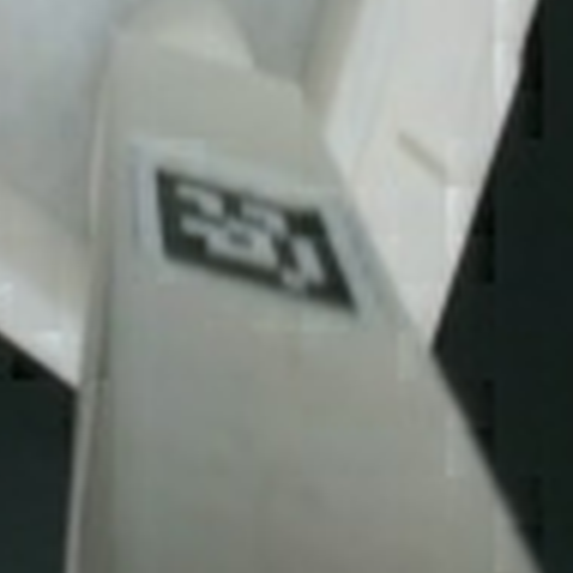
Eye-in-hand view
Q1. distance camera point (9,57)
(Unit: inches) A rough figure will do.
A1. 7 inches

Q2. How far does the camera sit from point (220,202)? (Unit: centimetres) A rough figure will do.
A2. 11 centimetres

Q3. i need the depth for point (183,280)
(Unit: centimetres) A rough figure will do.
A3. 9 centimetres

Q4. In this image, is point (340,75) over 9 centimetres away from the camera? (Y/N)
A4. Y

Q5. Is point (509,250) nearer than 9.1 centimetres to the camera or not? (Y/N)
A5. N

